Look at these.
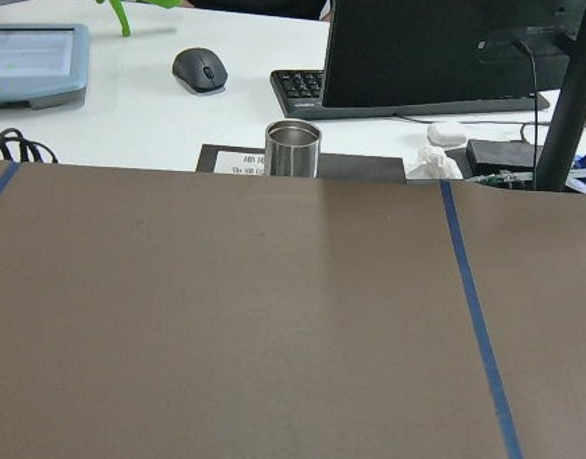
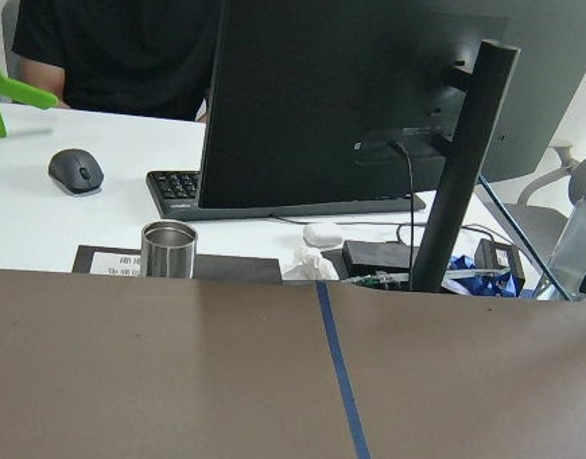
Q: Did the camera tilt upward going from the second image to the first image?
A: no
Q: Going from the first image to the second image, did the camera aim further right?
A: yes
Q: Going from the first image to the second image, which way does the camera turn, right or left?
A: right
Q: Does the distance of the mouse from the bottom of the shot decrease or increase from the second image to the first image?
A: increase
